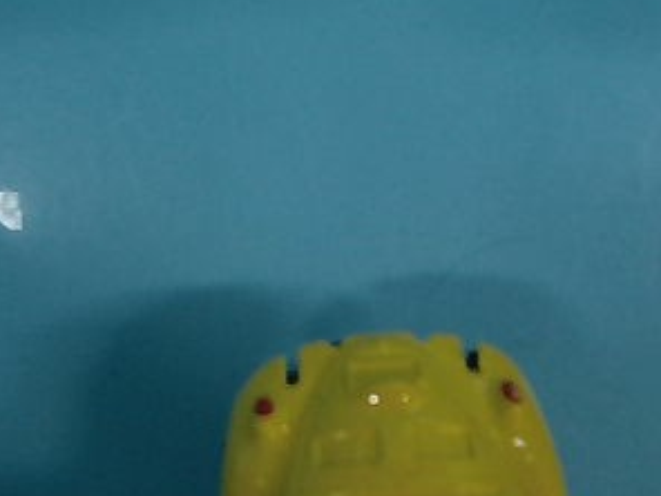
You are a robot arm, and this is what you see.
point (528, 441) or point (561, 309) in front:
point (528, 441)
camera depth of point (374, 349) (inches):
5.8
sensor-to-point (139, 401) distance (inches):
7.2
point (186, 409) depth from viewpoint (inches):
7.2
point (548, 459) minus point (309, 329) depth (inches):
-1.5
